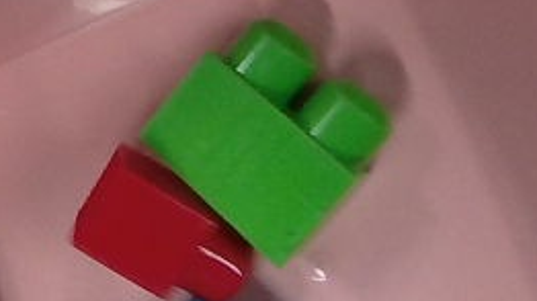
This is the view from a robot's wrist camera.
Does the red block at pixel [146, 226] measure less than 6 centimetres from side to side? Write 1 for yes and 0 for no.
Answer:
1
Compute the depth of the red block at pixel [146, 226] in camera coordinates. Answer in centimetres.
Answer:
31.5 centimetres
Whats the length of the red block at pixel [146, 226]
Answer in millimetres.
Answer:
58 millimetres
